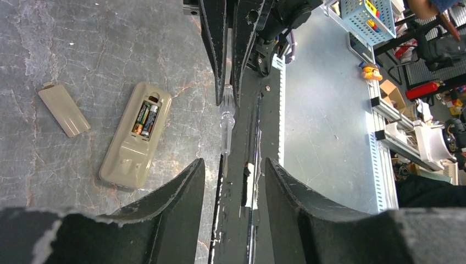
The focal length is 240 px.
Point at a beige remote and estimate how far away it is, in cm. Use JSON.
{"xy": [129, 149], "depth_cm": 26.6}
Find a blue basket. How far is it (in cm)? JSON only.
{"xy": [365, 16], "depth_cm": 74.4}
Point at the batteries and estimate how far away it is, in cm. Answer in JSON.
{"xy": [144, 117], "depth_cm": 29.0}
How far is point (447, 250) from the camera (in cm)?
3.0
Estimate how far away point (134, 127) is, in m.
0.280
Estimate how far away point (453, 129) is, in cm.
80.0
